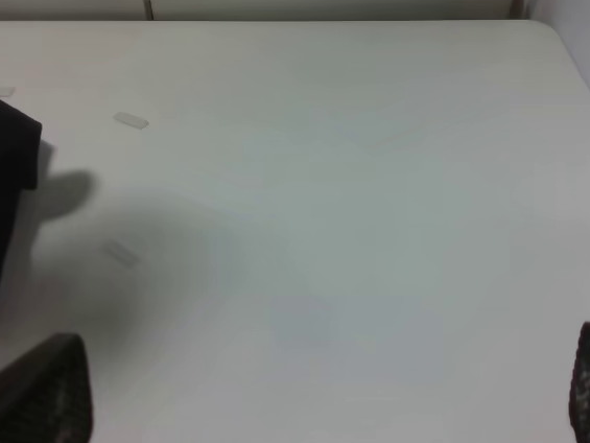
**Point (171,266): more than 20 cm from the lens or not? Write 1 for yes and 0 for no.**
1

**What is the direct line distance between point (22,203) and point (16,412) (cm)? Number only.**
43.2

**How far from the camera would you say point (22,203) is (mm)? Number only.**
497

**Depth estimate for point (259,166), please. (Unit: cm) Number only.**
52.9

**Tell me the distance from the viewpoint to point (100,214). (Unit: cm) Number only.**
48.9

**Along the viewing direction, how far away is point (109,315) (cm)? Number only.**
42.7

